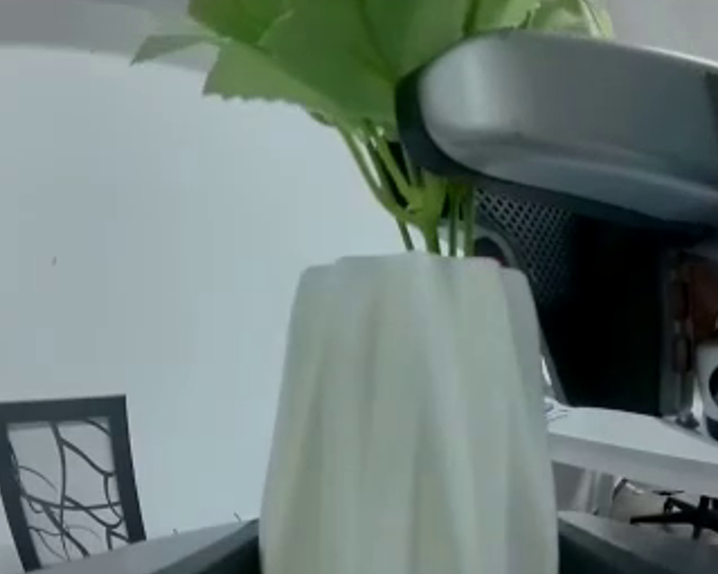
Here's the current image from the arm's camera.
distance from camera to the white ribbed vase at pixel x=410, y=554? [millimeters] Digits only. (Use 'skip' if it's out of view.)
59
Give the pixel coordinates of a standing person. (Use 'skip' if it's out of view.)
skip
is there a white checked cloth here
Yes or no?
no
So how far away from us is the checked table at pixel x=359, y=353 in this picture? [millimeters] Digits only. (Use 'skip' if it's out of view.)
skip
